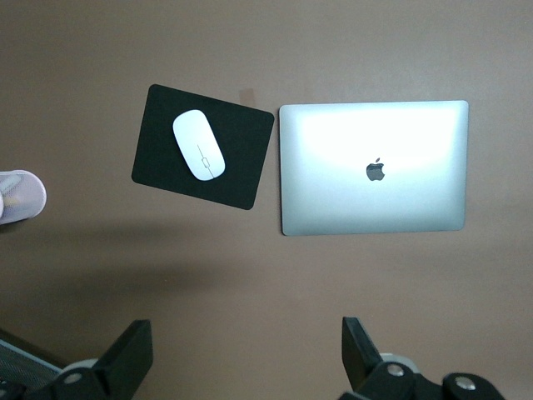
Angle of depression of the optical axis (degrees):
84°
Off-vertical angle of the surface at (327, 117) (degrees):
89°
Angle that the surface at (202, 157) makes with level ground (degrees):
8°
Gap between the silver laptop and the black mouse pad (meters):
0.011 m
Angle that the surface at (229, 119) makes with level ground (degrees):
1°
